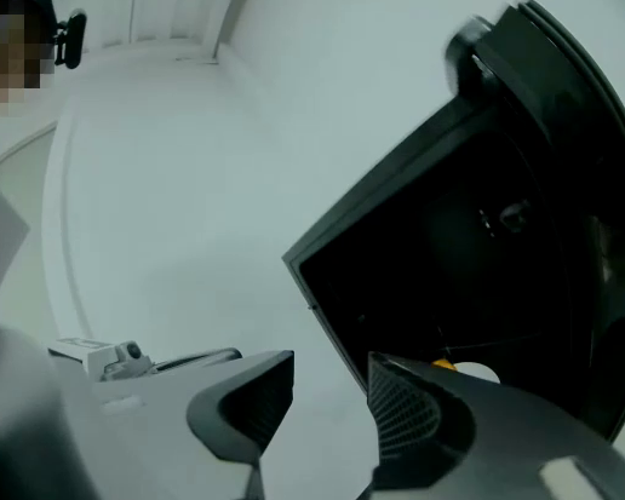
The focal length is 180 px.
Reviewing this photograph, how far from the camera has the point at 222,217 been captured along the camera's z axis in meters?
0.590

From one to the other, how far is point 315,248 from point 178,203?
21.32 inches

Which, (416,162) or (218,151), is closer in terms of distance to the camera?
(416,162)

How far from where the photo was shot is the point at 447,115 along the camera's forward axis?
3.93 inches

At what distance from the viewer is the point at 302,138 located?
737mm

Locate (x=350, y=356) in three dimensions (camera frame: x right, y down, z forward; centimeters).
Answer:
(6.7, 19.5, 29.7)

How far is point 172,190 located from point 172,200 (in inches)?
1.56

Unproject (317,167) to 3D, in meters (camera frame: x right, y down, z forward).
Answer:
(0.018, -0.341, 0.730)

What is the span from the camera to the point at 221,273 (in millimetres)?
525

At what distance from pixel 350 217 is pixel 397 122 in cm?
46.3

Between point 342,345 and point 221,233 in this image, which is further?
point 221,233

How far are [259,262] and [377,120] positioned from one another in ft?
1.914

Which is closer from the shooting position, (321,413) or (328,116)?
(321,413)

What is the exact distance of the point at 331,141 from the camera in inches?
25.18

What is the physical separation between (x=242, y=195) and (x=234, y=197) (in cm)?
3.4

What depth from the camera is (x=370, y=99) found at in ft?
1.560

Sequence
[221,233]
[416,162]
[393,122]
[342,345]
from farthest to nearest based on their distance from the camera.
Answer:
[221,233]
[393,122]
[342,345]
[416,162]

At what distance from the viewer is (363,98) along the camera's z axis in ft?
1.599

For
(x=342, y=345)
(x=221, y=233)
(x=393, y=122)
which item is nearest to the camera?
(x=342, y=345)

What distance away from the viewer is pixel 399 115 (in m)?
0.436

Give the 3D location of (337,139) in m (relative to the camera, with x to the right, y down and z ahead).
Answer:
(0.083, -0.404, 0.618)

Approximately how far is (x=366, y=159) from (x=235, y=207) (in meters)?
0.473

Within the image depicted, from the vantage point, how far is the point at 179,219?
523 millimetres
